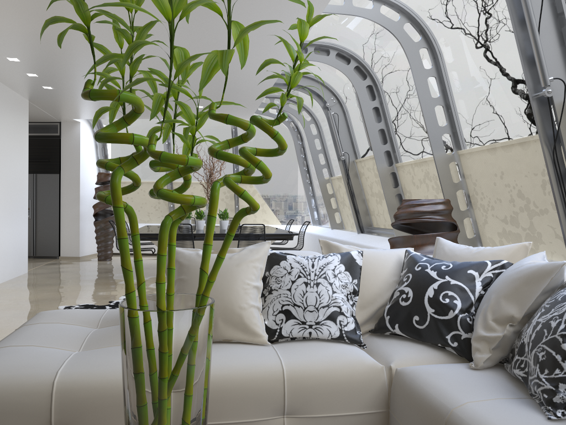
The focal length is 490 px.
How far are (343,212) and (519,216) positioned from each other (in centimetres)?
510

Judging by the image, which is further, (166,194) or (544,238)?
(544,238)

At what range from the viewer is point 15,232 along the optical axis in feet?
25.3

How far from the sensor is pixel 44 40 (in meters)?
5.25

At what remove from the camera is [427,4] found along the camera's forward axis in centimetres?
459

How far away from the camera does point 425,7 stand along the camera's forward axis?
15.3ft

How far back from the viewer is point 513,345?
1.98 m

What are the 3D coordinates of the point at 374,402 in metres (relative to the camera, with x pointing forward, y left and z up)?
(2.13, -0.40, -0.82)

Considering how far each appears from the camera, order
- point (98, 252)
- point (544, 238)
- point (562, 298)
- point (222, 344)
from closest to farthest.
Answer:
point (562, 298) → point (222, 344) → point (544, 238) → point (98, 252)

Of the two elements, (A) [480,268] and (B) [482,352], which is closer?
(B) [482,352]

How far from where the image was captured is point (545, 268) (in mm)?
1943

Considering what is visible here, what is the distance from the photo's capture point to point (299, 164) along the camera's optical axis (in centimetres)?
1093

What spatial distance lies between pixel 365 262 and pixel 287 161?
28.1 ft

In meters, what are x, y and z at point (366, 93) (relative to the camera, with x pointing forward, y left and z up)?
(6.43, -1.09, 1.56)

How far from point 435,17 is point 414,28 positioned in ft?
0.96

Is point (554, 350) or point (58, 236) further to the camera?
point (58, 236)

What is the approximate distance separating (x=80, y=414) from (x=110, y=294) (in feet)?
15.4

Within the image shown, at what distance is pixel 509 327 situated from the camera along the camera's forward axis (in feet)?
6.50

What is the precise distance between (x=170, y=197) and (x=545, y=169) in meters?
3.73

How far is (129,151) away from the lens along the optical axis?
447 inches

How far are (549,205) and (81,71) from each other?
567cm

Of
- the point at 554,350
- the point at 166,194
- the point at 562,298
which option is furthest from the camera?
the point at 562,298

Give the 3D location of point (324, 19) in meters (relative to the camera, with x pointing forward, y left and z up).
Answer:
(5.49, -0.47, 2.16)
